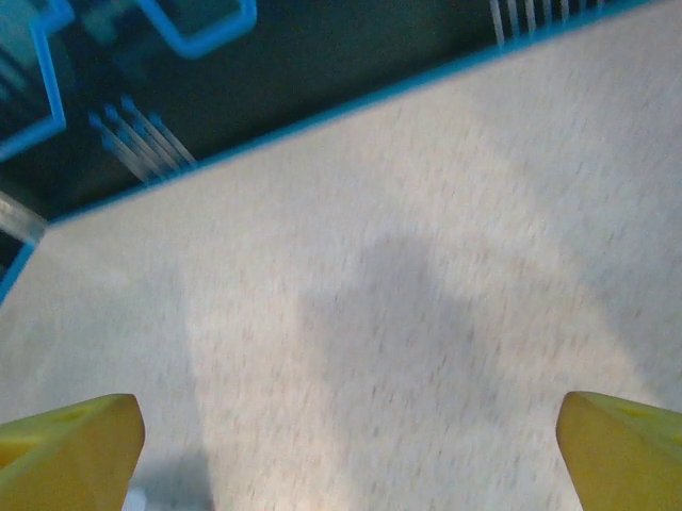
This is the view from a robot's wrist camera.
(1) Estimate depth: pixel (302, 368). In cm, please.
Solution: 38 cm
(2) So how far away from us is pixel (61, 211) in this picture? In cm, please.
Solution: 85 cm
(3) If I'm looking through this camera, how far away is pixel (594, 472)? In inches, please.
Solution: 3 in
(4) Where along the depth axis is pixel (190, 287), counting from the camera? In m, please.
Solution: 0.51 m
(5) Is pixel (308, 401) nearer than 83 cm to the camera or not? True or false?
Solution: True
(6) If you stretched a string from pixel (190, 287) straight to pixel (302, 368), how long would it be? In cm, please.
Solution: 21 cm
